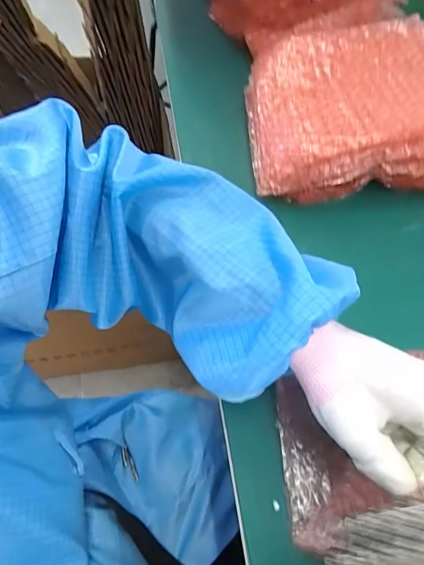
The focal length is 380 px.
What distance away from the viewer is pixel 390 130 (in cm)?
35.6

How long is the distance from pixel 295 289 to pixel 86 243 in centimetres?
14.5

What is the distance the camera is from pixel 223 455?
0.412 metres

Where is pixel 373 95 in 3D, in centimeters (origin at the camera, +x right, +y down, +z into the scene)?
(16.0, -18.0, 39.5)

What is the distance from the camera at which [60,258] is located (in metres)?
0.258

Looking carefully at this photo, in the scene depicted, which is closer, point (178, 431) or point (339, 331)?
point (339, 331)

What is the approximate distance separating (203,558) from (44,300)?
1.010 feet

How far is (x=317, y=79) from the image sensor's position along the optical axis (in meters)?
0.420

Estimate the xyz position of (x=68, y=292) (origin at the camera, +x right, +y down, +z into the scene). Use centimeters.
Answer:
(-9.7, 0.9, 26.3)

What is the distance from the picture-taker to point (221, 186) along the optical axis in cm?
27.8

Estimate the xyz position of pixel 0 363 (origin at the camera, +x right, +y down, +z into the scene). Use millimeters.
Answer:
(-152, 61, 273)

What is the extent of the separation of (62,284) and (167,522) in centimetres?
28.2

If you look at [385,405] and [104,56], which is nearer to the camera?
[385,405]

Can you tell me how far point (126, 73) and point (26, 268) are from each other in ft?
2.579

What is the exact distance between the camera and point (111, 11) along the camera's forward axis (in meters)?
0.772

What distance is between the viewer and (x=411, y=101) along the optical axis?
381 mm

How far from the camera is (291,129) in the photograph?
0.393 m

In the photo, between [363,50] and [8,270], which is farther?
[363,50]

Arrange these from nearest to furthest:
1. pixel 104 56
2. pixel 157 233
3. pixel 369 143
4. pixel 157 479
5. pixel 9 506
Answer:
pixel 9 506 < pixel 157 233 < pixel 369 143 < pixel 157 479 < pixel 104 56

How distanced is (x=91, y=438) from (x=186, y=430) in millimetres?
107

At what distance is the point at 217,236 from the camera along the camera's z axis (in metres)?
0.258

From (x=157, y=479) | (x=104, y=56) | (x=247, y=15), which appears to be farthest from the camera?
(x=104, y=56)

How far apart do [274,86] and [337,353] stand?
0.324 metres
